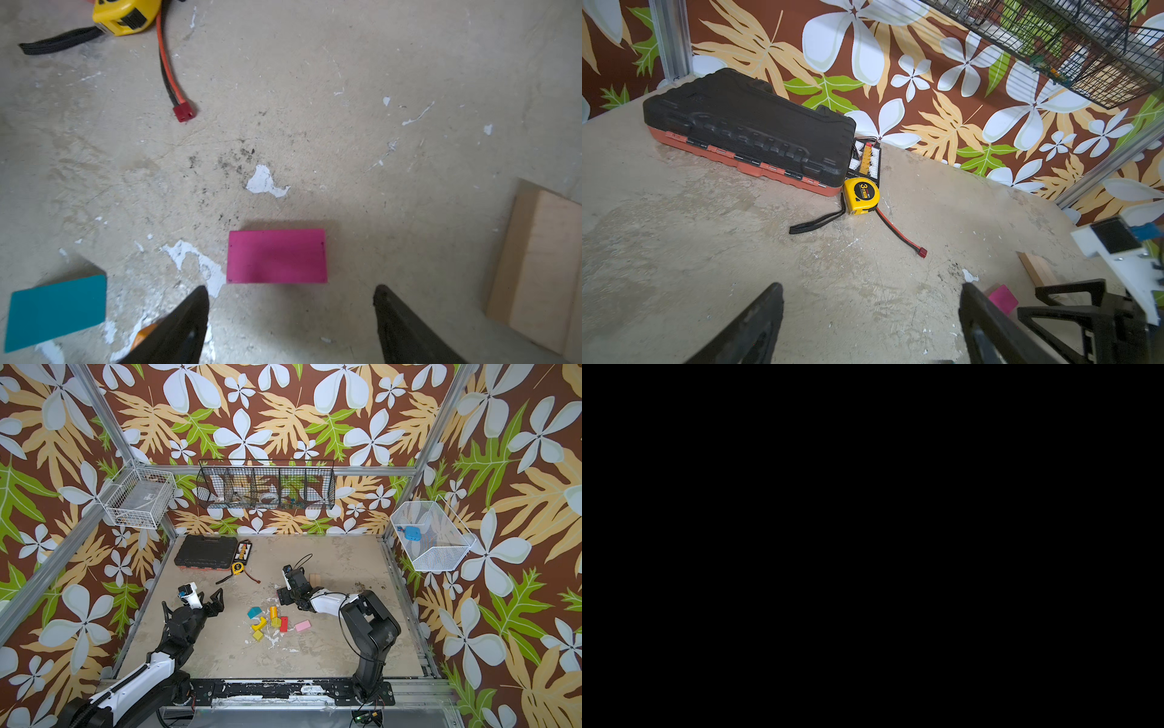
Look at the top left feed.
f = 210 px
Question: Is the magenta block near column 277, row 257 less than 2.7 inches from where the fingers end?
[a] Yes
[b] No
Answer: a

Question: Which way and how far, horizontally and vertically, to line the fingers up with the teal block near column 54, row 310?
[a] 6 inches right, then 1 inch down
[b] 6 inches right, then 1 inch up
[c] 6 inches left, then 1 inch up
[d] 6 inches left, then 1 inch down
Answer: d

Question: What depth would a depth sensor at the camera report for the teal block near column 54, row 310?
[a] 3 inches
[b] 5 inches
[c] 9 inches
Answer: b

